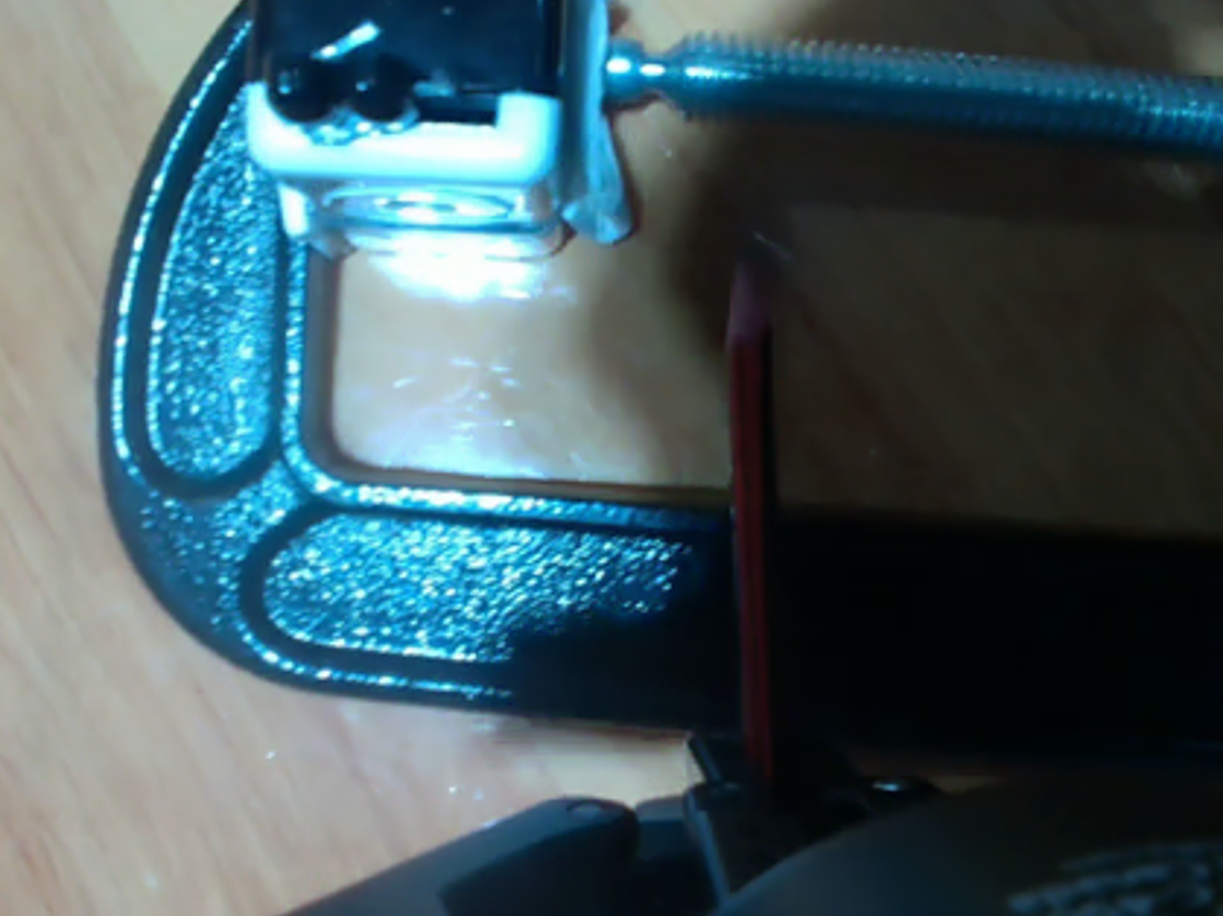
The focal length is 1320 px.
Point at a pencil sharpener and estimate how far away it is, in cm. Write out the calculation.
Pixel: (407, 100)
Edge pixels: (243, 97), (558, 97)
Size in pixels = 558 − 243 = 315 px
Physical size ≈ 4.4 cm
Distance = focal length × physical size ÷ size in pixels = 1320 × 4.4 ÷ 315 = 18.4 cm
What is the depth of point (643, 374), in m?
0.268
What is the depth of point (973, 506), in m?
0.266
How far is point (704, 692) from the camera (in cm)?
25.6
